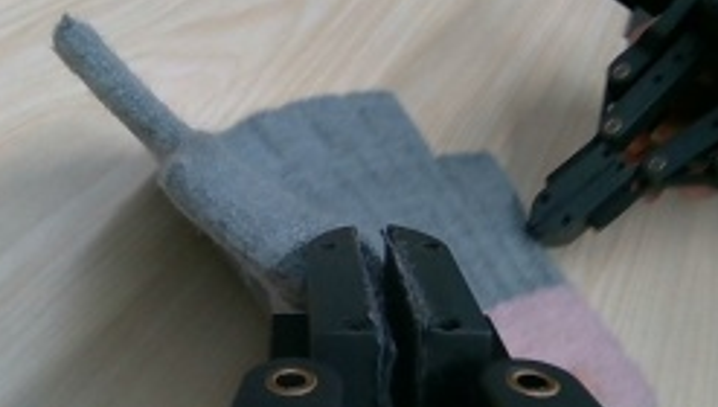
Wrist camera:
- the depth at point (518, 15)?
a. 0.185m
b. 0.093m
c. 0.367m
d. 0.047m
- c
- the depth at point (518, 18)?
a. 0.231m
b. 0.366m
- b
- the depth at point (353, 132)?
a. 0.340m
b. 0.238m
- b
